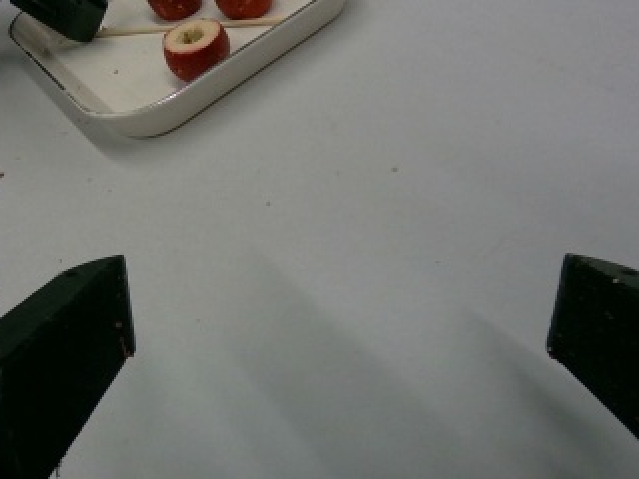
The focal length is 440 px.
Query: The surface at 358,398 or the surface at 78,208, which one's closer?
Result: surface at 358,398
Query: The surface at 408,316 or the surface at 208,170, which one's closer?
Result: surface at 408,316
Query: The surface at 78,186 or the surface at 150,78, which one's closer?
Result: surface at 78,186
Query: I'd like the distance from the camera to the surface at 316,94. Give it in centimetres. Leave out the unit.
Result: 18.5
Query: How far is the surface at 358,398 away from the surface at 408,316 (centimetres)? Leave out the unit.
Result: 2.7
